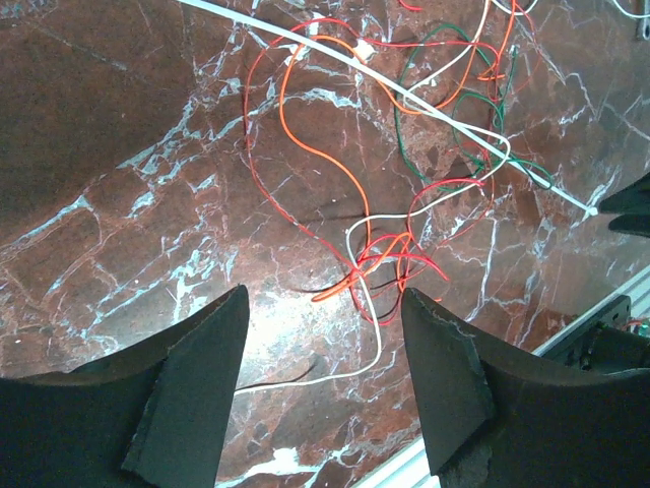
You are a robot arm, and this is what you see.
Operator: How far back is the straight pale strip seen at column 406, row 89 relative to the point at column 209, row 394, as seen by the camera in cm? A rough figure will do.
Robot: 19 cm
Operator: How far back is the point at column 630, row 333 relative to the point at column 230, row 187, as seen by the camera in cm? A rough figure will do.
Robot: 22 cm
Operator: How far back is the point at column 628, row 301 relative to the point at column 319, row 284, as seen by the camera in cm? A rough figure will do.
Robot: 26 cm
